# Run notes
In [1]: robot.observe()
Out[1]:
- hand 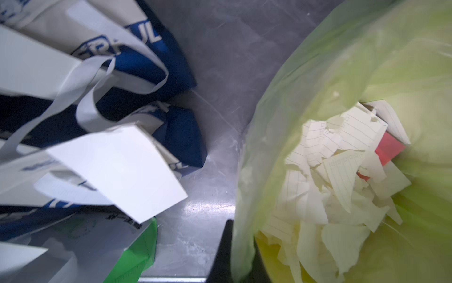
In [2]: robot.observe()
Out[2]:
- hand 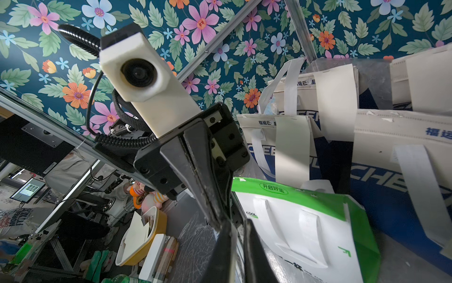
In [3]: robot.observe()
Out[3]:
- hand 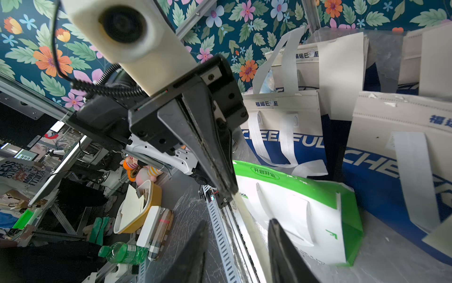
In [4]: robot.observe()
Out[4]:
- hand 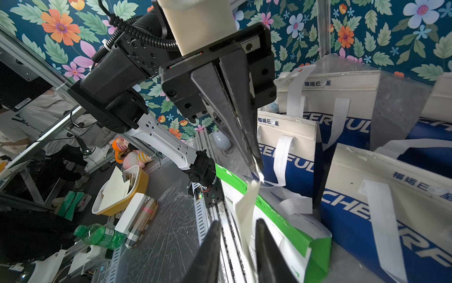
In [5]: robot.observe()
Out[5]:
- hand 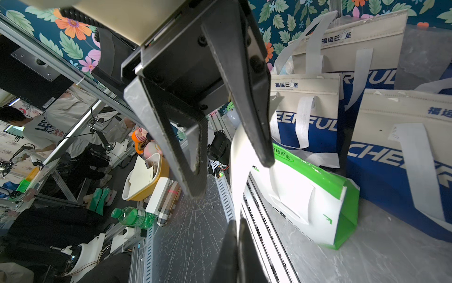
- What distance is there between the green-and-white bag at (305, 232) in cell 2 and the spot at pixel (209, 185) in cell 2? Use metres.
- 0.195 m
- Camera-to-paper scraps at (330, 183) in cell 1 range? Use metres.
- 0.222 m
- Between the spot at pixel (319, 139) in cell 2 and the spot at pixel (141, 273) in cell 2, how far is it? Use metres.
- 0.763 m
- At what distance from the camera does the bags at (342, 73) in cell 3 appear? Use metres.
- 0.270 m
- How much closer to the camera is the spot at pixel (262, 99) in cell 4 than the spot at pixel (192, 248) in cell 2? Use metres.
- 0.429 m
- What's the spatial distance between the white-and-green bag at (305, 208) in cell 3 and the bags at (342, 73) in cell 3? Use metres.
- 0.218 m
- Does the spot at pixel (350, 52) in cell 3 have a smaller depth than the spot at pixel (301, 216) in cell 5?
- yep
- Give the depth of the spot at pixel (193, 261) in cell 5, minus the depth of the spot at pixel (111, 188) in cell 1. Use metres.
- 0.333 m
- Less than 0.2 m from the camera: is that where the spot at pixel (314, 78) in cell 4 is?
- nope
